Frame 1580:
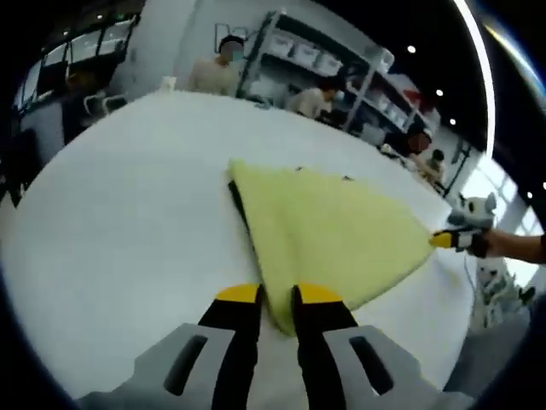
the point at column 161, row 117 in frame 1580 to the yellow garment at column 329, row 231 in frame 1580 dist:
43 centimeters
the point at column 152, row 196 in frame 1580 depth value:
16 centimeters
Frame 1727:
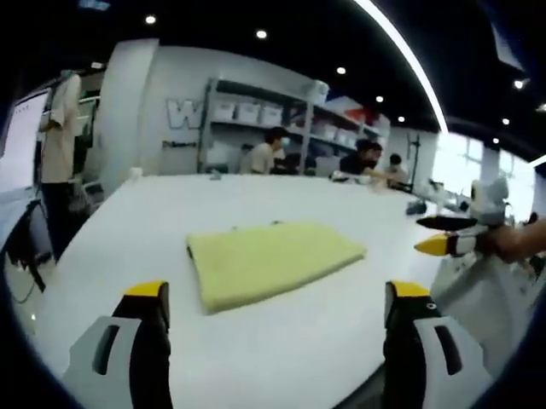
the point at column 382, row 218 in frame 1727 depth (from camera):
70 centimeters
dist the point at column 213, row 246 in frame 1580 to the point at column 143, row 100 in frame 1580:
65 centimeters
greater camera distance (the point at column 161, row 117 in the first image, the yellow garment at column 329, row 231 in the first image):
the point at column 161, row 117 in the first image
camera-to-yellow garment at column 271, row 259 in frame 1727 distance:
34 centimeters
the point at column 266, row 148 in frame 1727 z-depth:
179 centimeters
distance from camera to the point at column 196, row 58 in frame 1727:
196 centimeters
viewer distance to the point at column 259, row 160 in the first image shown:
30 centimeters
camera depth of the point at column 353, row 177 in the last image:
154 centimeters
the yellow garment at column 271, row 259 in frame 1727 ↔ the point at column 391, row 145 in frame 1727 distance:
584 centimeters
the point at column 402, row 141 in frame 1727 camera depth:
426 centimeters
